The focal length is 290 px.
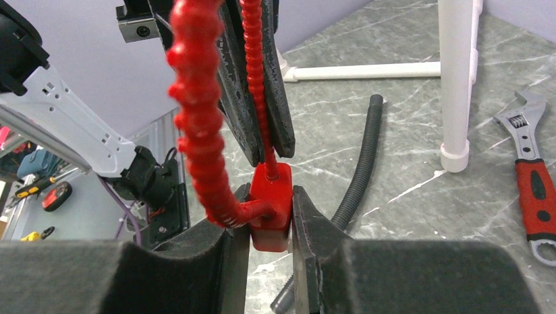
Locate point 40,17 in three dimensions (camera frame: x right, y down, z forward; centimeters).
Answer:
(-47.6, -28.0, 59.0)

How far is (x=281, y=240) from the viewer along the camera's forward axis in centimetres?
12.2

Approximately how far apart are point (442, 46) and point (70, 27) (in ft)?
2.323

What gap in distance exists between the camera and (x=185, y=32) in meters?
0.047

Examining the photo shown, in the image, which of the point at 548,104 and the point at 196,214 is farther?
the point at 196,214

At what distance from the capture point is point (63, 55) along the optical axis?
0.649m

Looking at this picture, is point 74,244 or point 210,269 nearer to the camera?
point 74,244

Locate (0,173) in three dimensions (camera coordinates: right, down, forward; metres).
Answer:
(-1.168, 0.070, 1.245)

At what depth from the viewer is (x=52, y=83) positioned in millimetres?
386

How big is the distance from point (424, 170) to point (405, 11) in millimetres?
432

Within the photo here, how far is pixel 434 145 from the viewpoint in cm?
45.1

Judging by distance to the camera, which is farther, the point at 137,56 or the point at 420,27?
the point at 137,56

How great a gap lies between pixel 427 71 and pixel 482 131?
14.9cm

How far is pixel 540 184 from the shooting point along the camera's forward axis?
348 mm

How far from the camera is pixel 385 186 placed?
1.465 ft

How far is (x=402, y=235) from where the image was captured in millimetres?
396

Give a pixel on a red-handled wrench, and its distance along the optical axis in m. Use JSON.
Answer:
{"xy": [536, 189], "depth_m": 0.347}

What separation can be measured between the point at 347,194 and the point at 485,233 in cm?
17.9
